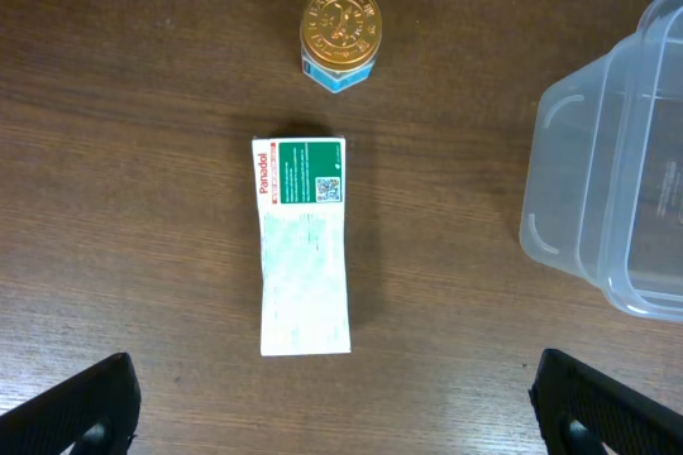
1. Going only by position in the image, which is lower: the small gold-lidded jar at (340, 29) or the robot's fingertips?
The robot's fingertips.
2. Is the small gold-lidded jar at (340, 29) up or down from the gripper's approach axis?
Up.
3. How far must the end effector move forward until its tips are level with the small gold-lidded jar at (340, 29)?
Approx. 15.0 centimetres.
